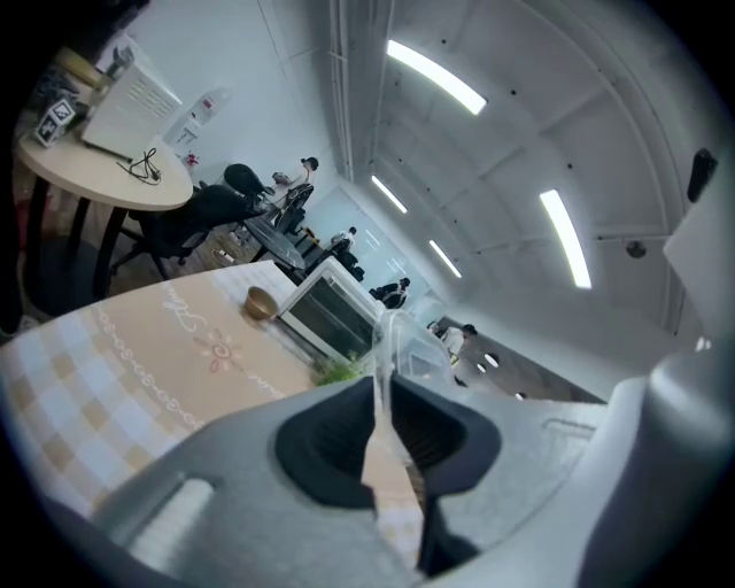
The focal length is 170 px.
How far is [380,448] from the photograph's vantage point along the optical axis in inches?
16.14

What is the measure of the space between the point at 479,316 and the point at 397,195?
4070 millimetres

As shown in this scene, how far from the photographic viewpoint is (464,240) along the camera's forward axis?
4274mm

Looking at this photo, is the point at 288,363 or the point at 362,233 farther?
the point at 362,233

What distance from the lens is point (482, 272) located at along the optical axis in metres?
4.511

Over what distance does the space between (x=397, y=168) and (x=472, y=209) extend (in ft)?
7.159

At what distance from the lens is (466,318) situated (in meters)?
4.550

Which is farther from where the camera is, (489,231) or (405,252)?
(405,252)

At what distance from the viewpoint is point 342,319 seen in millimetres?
590

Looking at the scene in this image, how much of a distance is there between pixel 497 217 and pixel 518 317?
7.345ft

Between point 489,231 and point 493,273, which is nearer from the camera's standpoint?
point 489,231

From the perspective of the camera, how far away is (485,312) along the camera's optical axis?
413.7cm

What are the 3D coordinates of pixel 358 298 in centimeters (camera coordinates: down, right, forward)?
(2.3, -5.3, 56.1)

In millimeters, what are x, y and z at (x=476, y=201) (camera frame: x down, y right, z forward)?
(-1803, 2028, 2985)

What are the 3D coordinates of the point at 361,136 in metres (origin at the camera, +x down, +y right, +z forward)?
(-3.751, -0.338, 3.369)

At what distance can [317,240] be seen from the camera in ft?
13.491

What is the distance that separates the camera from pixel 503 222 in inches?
109.38

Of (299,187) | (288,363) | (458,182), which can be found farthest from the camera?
(458,182)

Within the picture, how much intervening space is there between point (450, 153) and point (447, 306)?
164.14 inches

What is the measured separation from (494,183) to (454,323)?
12.464ft

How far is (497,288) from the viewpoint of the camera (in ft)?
14.329

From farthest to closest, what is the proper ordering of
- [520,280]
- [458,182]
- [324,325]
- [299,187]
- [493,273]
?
1. [493,273]
2. [520,280]
3. [458,182]
4. [299,187]
5. [324,325]

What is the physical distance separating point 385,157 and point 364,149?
0.650 m
